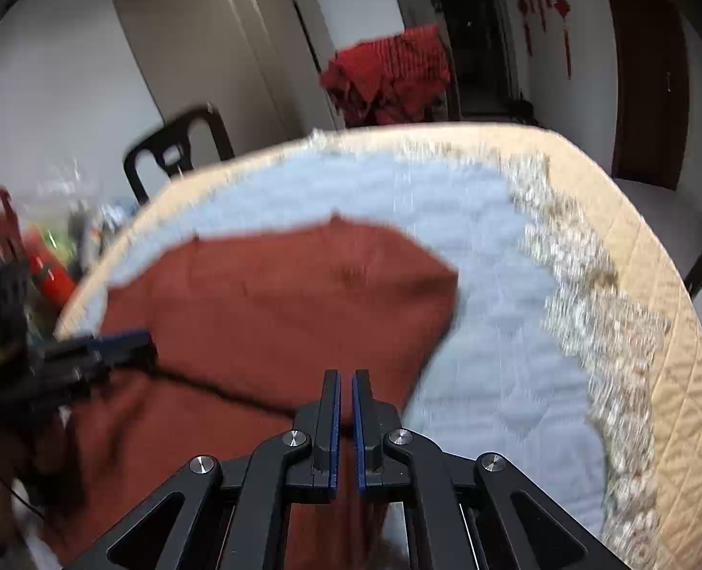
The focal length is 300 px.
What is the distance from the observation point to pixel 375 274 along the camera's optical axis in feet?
0.629

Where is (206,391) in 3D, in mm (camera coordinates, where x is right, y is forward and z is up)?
(-91, 163, -66)

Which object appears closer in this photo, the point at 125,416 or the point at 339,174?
the point at 125,416

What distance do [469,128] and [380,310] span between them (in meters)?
0.383

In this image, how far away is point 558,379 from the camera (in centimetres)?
12.2

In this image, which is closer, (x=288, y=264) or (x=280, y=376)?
(x=280, y=376)

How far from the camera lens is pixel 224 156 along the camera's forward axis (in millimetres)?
716

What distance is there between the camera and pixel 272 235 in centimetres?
27.1

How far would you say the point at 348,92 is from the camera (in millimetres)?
840

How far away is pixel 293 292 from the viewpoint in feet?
0.662

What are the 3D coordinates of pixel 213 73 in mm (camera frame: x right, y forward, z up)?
(-480, 791, 773)

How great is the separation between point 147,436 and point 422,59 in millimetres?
1046

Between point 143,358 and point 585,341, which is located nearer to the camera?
point 585,341

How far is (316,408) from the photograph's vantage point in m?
0.089

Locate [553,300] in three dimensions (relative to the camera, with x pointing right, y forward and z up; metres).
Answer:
(0.125, 0.155, -0.007)

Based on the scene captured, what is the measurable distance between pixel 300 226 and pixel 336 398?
20.7 cm

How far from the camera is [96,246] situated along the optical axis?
1.467 feet

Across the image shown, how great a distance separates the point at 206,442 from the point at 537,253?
0.248 meters

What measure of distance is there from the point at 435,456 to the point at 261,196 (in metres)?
0.358

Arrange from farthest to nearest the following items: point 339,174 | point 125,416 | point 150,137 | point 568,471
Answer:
point 150,137 → point 339,174 → point 125,416 → point 568,471

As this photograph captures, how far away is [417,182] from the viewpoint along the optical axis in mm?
291

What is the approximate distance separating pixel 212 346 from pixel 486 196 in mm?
257

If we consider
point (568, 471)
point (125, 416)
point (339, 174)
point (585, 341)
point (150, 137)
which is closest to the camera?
point (568, 471)
